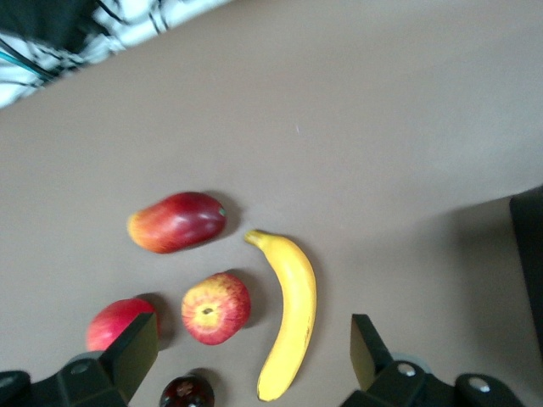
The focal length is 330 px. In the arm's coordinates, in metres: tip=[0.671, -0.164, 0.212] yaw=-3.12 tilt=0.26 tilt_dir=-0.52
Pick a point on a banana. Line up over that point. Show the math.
Banana: at (293, 269)
Spot straight below the gripper: (304, 273)
Error right in the image ≈ -0.012 m
Error up in the image ≈ 0.004 m
Image right, in the arm's axes = (cos(yaw), sin(yaw)) = (cos(-3.12), sin(-3.12)) = (-1.000, -0.022)
Image up, in the arm's axes = (-sin(yaw), cos(yaw)) = (0.022, -1.000)
Move = error right · image right + error up · image up = -0.012 · (-1.000, -0.022) + 0.004 · (0.022, -1.000) = (0.012, -0.004) m
New position = tip + move = (0.671, -0.164) + (0.012, -0.004) = (0.683, -0.168) m
Distance to move = √(0.012² + (-0.004)²) = 0.013 m
Lined up before moving (within 0.02 m)? 0.013 < 0.02, so yes
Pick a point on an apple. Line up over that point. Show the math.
Apple: at (215, 307)
Spot straight below the gripper: (304, 273)
Error right in the image ≈ -0.089 m
Error up in the image ≈ -0.033 m
Image right, in the arm's axes = (cos(yaw), sin(yaw)) = (cos(-3.12), sin(-3.12)) = (-1.000, -0.022)
Image up, in the arm's axes = (-sin(yaw), cos(yaw)) = (0.022, -1.000)
Move = error right · image right + error up · image up = -0.089 · (-1.000, -0.022) + (-0.033) · (0.022, -1.000) = (0.088, 0.035) m
New position = tip + move = (0.671, -0.164) + (0.088, 0.035) = (0.759, -0.129) m
Distance to move = √(0.088² + 0.035²) = 0.095 m
Lined up before moving (within 0.02 m)? 0.095 ≥ 0.02, so no
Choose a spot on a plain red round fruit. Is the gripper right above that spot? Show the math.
Plain red round fruit: at (115, 317)
Spot straight below the gripper: (304, 273)
Error right in the image ≈ -0.211 m
Error up in the image ≈ -0.050 m
Image right, in the arm's axes = (cos(yaw), sin(yaw)) = (cos(-3.12), sin(-3.12)) = (-1.000, -0.022)
Image up, in the arm's axes = (-sin(yaw), cos(yaw)) = (0.022, -1.000)
Move = error right · image right + error up · image up = -0.211 · (-1.000, -0.022) + (-0.050) · (0.022, -1.000) = (0.210, 0.055) m
New position = tip + move = (0.671, -0.164) + (0.210, 0.055) = (0.881, -0.109) m
Distance to move = √(0.210² + 0.055²) = 0.217 m
Lined up (within 0.02 m)? 0.217 ≥ 0.02, so no
